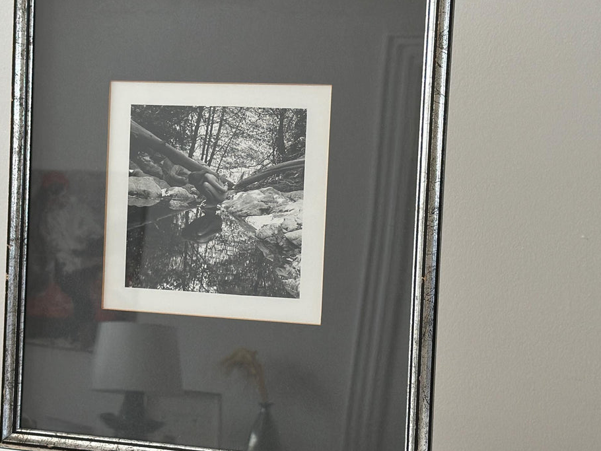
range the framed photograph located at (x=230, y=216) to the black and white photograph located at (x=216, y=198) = 2.2 cm.
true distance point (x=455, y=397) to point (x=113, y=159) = 49.7 cm.
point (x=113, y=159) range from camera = 112.7 cm.
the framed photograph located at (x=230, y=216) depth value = 109.9 cm.
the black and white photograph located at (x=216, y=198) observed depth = 110.3 cm.
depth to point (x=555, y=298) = 127.8 cm.
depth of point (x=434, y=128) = 104.9 cm.
